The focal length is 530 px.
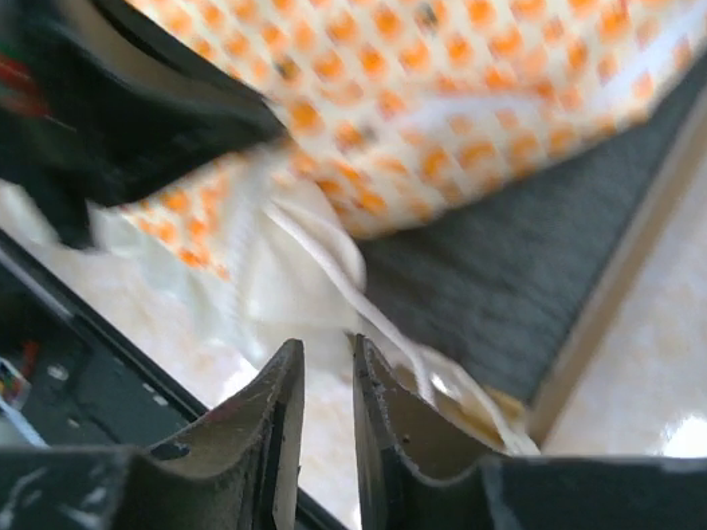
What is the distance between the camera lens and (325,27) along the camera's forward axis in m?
0.311

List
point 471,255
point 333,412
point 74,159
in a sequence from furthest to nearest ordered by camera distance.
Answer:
1. point 333,412
2. point 471,255
3. point 74,159

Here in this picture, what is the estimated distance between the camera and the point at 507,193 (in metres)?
0.314

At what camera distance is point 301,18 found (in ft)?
1.047

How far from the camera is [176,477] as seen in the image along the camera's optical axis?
3.9 centimetres

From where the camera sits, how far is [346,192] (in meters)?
0.238

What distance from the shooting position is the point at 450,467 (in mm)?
69

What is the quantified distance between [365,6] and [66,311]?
424mm

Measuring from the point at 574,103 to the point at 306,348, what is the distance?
0.176 meters

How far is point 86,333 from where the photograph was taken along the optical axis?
20.05 inches

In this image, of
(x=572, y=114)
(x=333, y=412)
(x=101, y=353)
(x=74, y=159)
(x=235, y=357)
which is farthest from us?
(x=101, y=353)

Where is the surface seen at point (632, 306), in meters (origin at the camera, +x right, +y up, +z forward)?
(0.182, -0.027, 0.345)

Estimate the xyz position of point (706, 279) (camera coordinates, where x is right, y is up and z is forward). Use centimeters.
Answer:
(22.2, -0.9, 33.2)

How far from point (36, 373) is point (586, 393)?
1.658 ft

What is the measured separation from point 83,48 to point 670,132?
278 mm

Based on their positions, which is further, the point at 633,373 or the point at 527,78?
the point at 633,373

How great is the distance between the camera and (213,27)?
33.3 centimetres

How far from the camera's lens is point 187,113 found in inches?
7.57

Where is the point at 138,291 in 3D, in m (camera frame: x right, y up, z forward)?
(-0.205, -0.026, 0.496)

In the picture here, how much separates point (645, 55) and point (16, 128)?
0.263 m

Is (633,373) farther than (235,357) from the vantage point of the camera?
No

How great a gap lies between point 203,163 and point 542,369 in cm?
20.2

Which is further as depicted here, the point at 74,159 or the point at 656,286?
the point at 656,286
